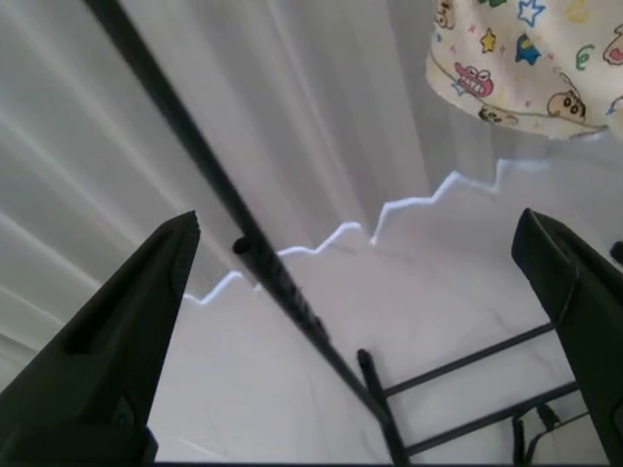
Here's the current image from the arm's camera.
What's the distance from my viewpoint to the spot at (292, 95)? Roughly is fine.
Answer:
1037 mm.
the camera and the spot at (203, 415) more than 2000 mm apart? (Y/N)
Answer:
N.
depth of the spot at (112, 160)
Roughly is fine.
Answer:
1035 mm.
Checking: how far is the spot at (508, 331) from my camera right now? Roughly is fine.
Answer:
1033 mm.
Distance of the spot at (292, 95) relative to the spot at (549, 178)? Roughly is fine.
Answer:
831 mm.
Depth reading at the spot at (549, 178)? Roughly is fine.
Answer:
1271 mm.
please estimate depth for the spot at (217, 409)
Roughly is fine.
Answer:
1169 mm.
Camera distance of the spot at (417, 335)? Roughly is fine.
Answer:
1107 mm.
